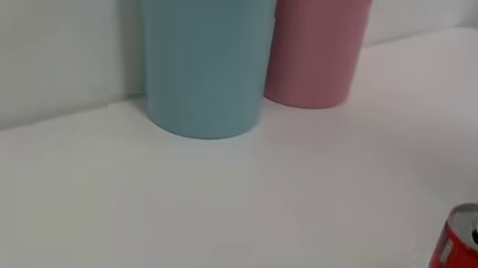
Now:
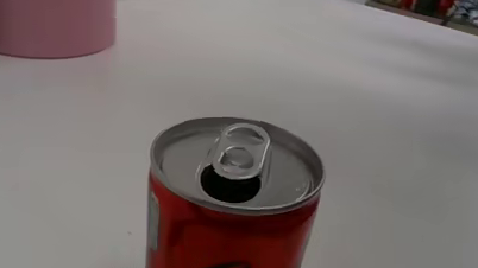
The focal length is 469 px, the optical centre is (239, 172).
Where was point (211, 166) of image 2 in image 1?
[475, 230]
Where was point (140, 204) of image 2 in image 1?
[391, 227]
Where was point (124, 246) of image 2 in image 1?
[385, 252]
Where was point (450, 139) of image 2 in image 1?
out of view
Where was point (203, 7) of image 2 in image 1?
[413, 59]
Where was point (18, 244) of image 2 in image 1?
[328, 241]
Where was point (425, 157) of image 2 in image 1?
out of view
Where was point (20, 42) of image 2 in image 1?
[294, 96]
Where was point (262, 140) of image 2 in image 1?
out of view
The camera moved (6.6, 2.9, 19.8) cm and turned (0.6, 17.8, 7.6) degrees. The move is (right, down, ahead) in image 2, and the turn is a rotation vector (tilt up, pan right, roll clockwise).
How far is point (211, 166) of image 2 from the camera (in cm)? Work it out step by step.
Match in image 1: (475, 230)
Lens distortion: small
Corrected for the turn = (475, 230) rotated by (-0.6, -17.8, -7.6) degrees = (318, 210)
Shift in x = 318 − 211 = 107 px
Pixels from centre = 318 − 239 = 79 px
Depth = (focal length × move right − pixels from centre × move ahead) / shift = (469 × 6.6 − 79 × 19.8) / 107 = (3095.4 − 1564.2) / 107 = 1531.2 / 107 = 14.3 cm
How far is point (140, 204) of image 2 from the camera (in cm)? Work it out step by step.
Match in image 1: (391, 227)
Lens distortion: small
Corrected for the turn = (391, 227) rotated by (-0.6, -17.8, -7.6) degrees = (247, 219)
Shift in x = 247 − 140 = 107 px
Pixels from centre = 247 − 239 = 8 px
Depth = (focal length × move right − pixels from centre × move ahead) / shift = (469 × 6.6 − 8 × 19.8) / 107 = (3095.4 − 158.4) / 107 = 2937 / 107 = 27.4 cm
